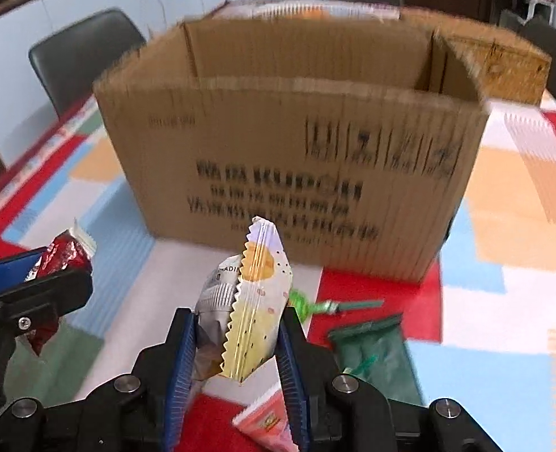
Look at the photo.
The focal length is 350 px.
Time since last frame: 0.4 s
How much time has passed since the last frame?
0.4 seconds have passed since the last frame.
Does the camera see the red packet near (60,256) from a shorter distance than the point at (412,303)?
yep
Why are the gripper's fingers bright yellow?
They aren't yellow; they're black.
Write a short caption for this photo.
Gripper holding a packet by a cardboard box
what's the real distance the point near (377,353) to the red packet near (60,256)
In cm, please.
18.8 cm
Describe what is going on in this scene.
A black gripper is holding a crinkled white and yellow packet in front of an open cardboard box. The box sits on a colourful patterned surface, with a few other small items, including a dark green one and a pinkish-red one, lying nearby. A dark chair back can be seen in the upper left.
